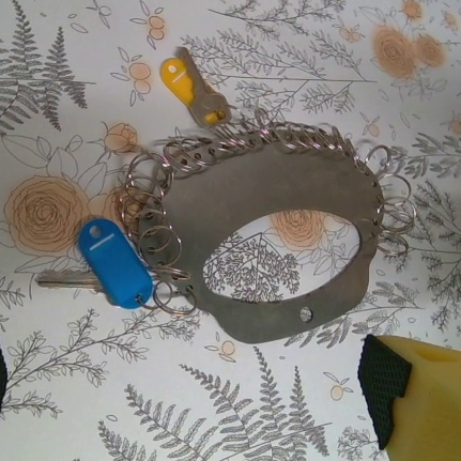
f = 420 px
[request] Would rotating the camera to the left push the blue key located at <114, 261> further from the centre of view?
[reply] No
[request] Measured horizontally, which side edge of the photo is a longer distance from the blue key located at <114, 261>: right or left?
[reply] Right
